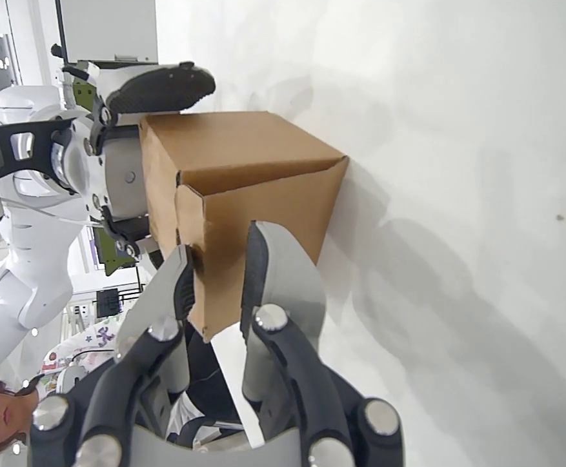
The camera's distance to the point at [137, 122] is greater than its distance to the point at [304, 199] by 2.2 centimetres.
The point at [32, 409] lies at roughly 71.0 centimetres from the camera.
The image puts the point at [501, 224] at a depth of 9.8 centimetres.
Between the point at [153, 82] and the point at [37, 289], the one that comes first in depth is the point at [153, 82].
